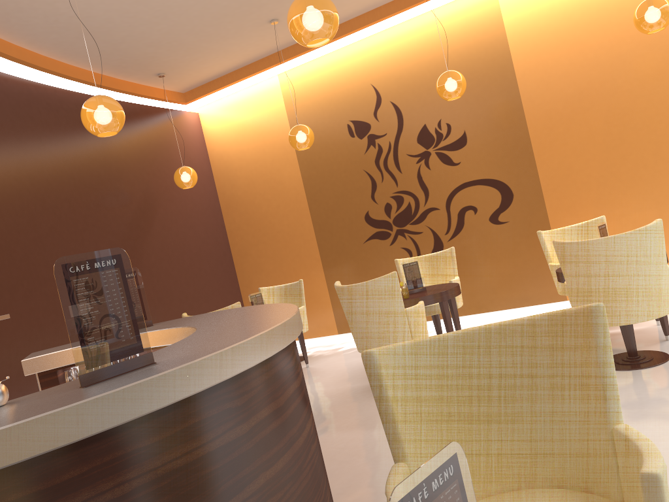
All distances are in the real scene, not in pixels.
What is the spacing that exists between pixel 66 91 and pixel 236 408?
592 centimetres

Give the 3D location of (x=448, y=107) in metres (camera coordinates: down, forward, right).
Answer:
(-1.76, 7.13, 1.40)

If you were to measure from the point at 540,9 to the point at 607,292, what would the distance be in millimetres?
3920

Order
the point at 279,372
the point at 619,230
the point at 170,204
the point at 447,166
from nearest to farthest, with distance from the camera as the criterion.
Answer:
1. the point at 279,372
2. the point at 619,230
3. the point at 447,166
4. the point at 170,204

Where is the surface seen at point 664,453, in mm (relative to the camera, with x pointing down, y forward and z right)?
(986, 2815, 1605)

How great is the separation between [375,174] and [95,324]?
609 centimetres

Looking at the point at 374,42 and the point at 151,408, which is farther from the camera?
the point at 374,42

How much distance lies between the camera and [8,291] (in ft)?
17.2

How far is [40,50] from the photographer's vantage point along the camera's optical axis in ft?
19.7

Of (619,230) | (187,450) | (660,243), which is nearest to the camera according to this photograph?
(187,450)

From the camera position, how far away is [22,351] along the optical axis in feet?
17.2

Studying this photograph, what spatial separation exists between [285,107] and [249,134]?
72 centimetres

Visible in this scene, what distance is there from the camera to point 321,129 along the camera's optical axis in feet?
26.1

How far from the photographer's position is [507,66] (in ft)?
22.2

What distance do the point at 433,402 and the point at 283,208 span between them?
22.0ft

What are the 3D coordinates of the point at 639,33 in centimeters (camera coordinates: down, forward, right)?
(-229, 610, 322)

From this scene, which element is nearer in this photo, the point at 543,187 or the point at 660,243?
the point at 660,243

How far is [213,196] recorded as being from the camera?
28.9 ft

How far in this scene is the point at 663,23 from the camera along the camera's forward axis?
4828mm

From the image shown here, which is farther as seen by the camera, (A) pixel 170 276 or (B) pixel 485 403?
(A) pixel 170 276

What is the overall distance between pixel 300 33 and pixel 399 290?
2.43 m

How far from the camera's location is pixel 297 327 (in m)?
2.55

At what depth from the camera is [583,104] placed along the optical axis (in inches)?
253
